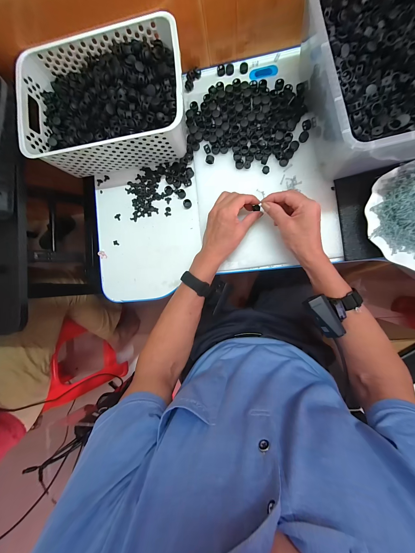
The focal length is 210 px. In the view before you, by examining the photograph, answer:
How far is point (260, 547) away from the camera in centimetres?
13.7

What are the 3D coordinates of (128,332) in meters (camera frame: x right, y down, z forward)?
(-0.385, 0.276, 1.045)

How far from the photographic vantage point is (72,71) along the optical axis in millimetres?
430

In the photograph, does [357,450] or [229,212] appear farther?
[229,212]

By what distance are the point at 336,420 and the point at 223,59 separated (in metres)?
0.677

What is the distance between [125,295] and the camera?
0.479 m

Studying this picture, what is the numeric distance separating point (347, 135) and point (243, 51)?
352 mm

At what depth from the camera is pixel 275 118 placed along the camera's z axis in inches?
16.40

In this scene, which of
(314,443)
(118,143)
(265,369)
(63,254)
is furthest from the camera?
(63,254)

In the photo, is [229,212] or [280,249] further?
[280,249]

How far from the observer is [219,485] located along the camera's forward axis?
0.180 metres

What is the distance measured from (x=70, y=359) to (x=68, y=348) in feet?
0.226

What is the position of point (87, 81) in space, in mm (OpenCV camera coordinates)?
(-230, -373, 407)

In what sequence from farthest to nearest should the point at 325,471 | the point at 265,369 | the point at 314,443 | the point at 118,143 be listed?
1. the point at 118,143
2. the point at 265,369
3. the point at 314,443
4. the point at 325,471

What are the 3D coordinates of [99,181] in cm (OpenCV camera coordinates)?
(-24.8, -21.7, 48.7)

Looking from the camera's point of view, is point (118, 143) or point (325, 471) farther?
point (118, 143)

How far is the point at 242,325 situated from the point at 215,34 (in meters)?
0.611

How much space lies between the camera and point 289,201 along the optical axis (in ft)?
1.161

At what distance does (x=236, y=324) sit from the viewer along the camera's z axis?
0.540 m

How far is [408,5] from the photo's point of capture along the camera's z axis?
340mm

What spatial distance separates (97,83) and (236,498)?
2.020ft

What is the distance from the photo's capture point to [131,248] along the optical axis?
0.477m

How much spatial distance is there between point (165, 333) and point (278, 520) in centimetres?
26.6
